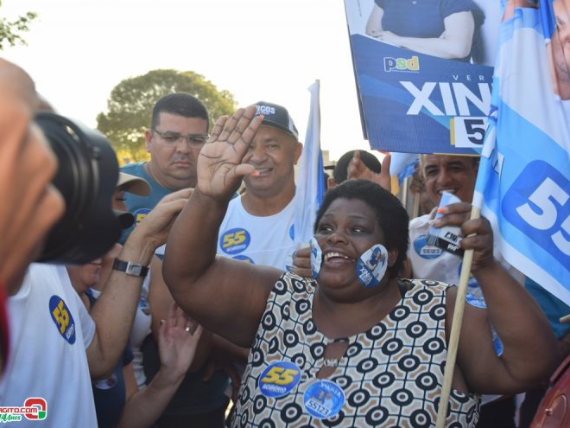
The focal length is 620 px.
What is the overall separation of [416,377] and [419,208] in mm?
3408

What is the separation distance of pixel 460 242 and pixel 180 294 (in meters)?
1.18

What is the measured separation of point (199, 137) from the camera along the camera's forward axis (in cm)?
443

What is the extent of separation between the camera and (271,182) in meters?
3.88

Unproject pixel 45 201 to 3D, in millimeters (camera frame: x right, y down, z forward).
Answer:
(-301, -16, 775)

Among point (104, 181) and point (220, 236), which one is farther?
point (220, 236)

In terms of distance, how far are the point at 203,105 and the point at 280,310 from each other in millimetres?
2413

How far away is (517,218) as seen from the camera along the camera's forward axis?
2.33m

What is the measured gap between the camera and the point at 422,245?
3.64 meters

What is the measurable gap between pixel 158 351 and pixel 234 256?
0.71m

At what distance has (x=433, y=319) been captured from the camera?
2414 millimetres

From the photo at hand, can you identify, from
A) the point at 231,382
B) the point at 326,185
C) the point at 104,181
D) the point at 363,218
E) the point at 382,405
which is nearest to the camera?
the point at 104,181

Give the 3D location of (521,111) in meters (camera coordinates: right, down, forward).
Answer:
(0.92, -0.40, 2.41)

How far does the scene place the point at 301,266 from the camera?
2.90 meters

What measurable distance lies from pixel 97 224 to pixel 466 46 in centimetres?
269

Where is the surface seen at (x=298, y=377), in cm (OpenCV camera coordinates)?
(5, 64, 241)

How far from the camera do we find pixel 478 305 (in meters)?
2.43

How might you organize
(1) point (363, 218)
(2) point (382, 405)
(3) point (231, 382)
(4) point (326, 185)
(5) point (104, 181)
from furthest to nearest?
(4) point (326, 185), (3) point (231, 382), (1) point (363, 218), (2) point (382, 405), (5) point (104, 181)

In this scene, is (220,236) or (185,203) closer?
(185,203)

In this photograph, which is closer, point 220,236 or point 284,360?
point 284,360

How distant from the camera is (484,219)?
229 cm

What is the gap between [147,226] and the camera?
2730mm

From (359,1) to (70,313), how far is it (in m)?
2.19
